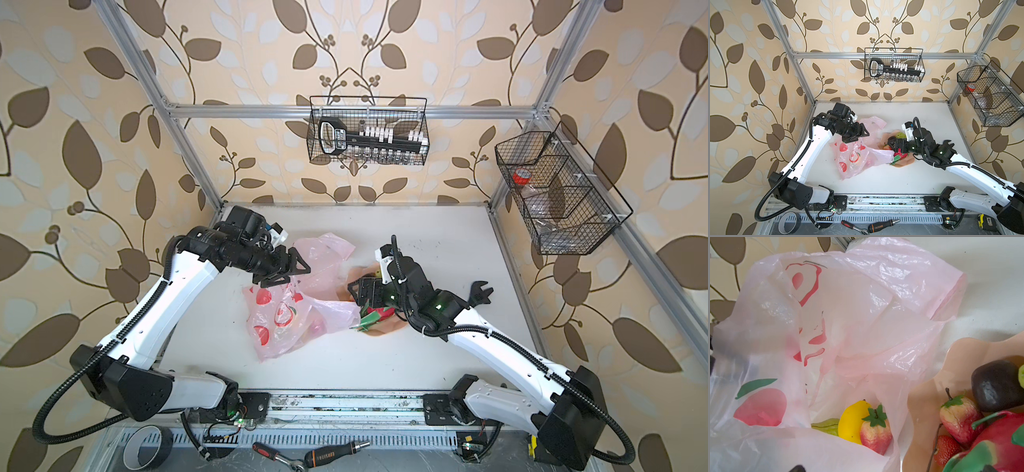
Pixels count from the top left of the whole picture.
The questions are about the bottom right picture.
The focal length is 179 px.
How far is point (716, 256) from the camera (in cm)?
47.8
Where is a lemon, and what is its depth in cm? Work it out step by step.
Pixel: (850, 420)
Edge pixels: (841, 417), (863, 422)
Size in the image = √((863 − 841)² + (422 − 417)²) = 23 px
Physical size ≈ 4.2 cm
Depth = focal length × physical size ÷ size in the image = 179 × 4.2 ÷ 23 = 32.7 cm
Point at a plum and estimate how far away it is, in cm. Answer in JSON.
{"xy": [996, 385], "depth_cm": 20.2}
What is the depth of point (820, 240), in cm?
65.4
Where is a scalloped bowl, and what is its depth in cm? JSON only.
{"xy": [924, 390], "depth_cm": 26.0}
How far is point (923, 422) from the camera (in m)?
0.254
